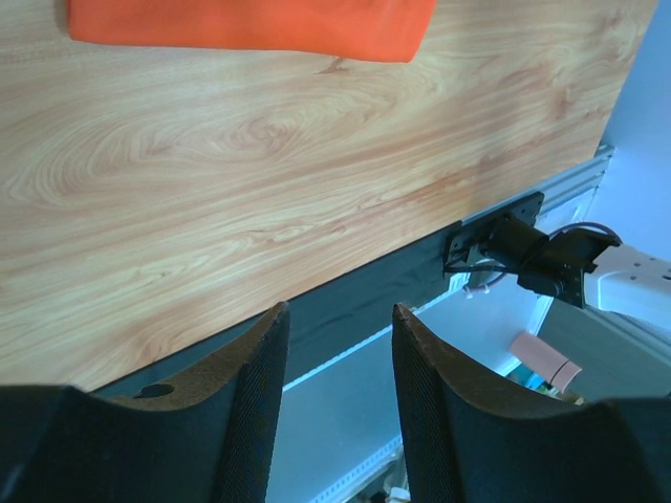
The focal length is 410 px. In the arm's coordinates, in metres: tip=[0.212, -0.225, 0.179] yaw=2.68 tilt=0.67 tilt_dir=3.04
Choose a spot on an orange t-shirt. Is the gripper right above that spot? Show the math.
Orange t-shirt: pixel (375, 30)
Spot straight below the gripper: (182, 156)
Offset right in the image ≈ 0.133 m
Offset up in the image ≈ 0.064 m
Image right, in the arm's axes = (cos(yaw), sin(yaw)) = (cos(2.68), sin(2.68)) = (-0.895, 0.445)
Image up, in the arm's axes = (-sin(yaw), cos(yaw)) = (-0.445, -0.895)
Move = offset right * image right + offset up * image up = 0.133 * (-0.895, 0.445) + 0.064 * (-0.445, -0.895) = (-0.148, 0.002) m
New position = tip + move = (0.212, -0.225) + (-0.148, 0.002) = (0.064, -0.223) m
Distance to move = sqrt((-0.148)^2 + 0.002^2) = 0.148 m
Lined up (within 0.02 m)? 0.148 >= 0.02, so no
